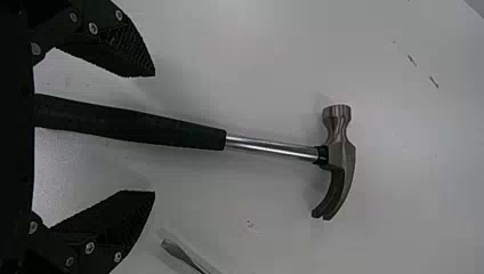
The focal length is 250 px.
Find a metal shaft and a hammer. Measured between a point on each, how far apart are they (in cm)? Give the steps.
Metal shaft: pixel (239, 143), depth ≈ 19.4 cm
Hammer: pixel (120, 123), depth ≈ 17.0 cm
Gap in the image plane ≈ 8.3 cm
Depth gap = 19.4 − 17.0 = 2.4 cm
Straight-line distance = √(gap in the image plane² + depth gap²) = √(8.3² + 2.4²) = 8.6 cm
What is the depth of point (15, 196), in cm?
9.5
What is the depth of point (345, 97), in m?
0.24
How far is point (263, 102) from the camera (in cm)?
21.9
